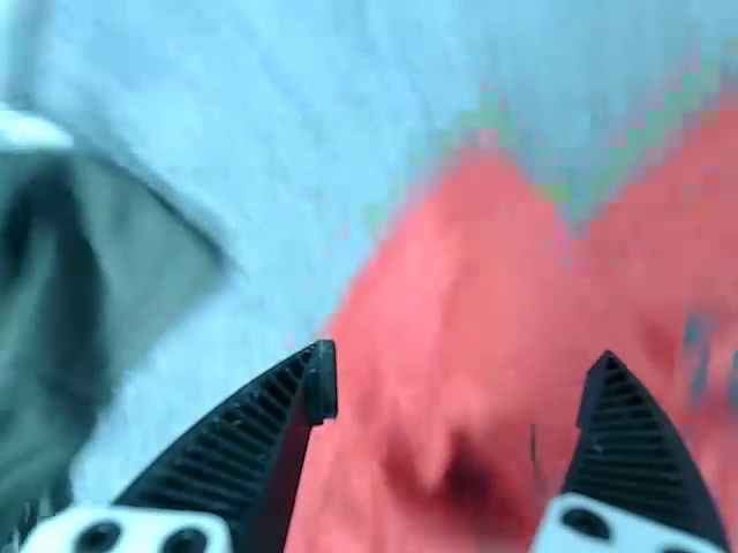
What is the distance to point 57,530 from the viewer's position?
7.1cm

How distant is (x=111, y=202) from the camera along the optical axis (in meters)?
0.184

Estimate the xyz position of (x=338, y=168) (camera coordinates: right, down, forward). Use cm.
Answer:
(-0.6, -3.5, 18.2)

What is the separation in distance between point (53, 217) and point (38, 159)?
0.020m

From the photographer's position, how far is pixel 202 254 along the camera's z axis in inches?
7.30

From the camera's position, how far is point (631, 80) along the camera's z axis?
17.4cm

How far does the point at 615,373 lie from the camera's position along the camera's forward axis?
10.9 cm

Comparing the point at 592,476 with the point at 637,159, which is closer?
the point at 592,476

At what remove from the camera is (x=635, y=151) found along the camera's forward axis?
18.1cm

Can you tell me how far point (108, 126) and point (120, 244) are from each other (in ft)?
0.134

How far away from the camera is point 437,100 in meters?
0.176

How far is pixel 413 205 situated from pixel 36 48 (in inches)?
5.25

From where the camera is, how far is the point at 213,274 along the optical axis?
0.623 ft

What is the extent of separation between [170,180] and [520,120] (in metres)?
0.122

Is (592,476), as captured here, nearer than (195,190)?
Yes

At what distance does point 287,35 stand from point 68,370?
14.6cm

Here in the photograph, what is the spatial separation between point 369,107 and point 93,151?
9.5cm

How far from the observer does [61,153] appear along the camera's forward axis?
0.179 m

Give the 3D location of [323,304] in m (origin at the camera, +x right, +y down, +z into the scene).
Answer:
(-0.012, 0.013, 0.196)

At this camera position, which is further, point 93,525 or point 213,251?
point 213,251

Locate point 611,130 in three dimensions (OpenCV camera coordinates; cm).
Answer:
(8.7, -4.7, 17.9)
